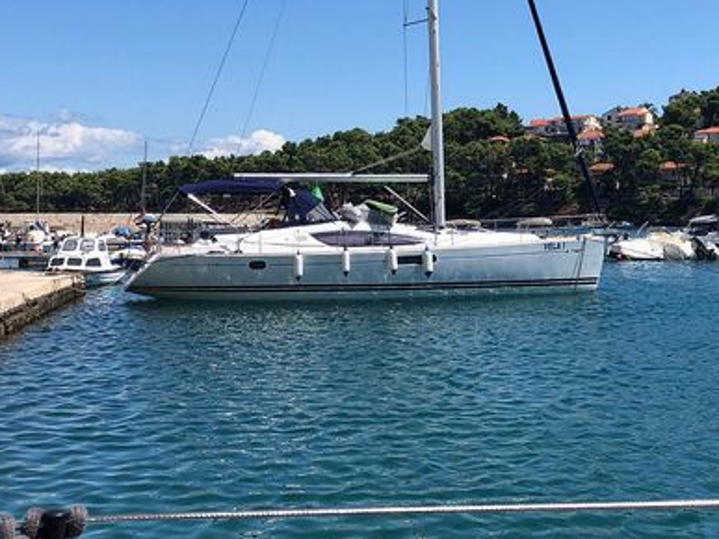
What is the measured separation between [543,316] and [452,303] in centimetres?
377

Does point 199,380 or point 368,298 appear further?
point 368,298

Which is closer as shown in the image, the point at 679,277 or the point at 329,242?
the point at 329,242

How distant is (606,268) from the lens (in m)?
51.6

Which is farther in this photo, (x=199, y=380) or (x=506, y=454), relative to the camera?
(x=199, y=380)

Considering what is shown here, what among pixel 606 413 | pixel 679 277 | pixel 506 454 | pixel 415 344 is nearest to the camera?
pixel 506 454

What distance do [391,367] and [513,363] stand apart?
96.3 inches

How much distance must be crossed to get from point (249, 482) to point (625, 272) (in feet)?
134

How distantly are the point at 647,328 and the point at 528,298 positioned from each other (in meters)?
6.95

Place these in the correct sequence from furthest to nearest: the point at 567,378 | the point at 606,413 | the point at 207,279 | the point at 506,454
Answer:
the point at 207,279 → the point at 567,378 → the point at 606,413 → the point at 506,454

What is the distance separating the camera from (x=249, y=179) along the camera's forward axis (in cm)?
3371

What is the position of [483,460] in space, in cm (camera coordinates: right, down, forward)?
(145, 222, 1159)

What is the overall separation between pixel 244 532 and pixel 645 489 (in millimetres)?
4245

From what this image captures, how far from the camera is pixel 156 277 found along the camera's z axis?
30577mm

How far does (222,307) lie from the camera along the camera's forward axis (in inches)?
1193

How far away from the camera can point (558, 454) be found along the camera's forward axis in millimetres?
11882

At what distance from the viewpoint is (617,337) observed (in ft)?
77.2

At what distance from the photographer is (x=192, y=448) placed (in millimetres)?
12133

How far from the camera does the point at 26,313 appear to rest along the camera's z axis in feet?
85.3

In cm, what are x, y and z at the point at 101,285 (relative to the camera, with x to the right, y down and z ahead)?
(-1074, 66, 4071)

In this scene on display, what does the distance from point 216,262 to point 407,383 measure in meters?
14.6

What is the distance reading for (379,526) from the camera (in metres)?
9.04

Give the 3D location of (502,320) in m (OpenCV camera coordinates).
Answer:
(3.82, 1.37, 26.61)
